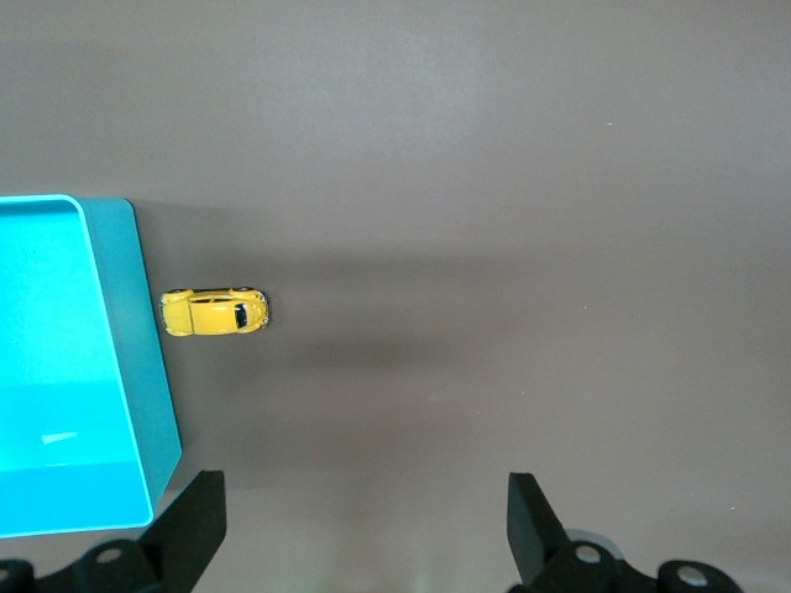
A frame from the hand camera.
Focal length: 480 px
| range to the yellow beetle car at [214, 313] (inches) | 19.1 |
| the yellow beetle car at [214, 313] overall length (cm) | 10.8 |
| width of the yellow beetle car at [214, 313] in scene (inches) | 1.8 |
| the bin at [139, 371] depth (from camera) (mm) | 463 |
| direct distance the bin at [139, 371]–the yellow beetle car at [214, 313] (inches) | 3.5 |
